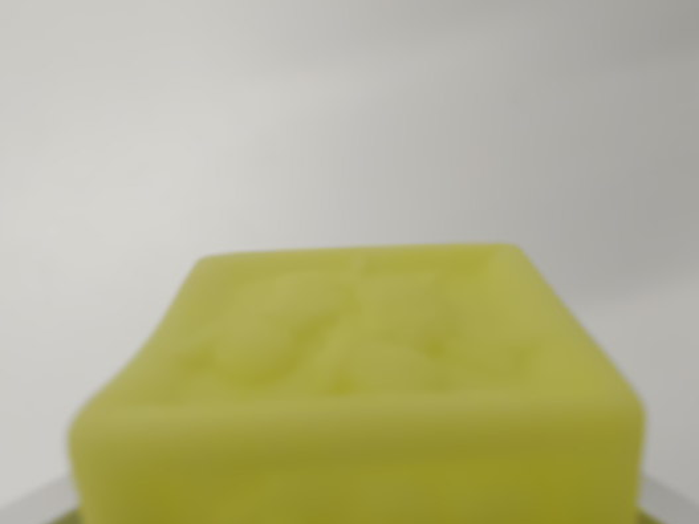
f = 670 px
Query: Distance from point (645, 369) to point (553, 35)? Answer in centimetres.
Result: 19.7 cm.
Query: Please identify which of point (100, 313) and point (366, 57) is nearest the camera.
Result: Point (366, 57).
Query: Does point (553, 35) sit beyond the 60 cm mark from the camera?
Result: Nope.
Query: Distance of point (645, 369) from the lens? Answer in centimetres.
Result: 38.8 cm.
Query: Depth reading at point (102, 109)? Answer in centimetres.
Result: 35.4 cm.
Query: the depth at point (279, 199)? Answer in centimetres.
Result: 36.4 cm.
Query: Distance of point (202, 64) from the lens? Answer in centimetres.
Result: 34.3 cm.
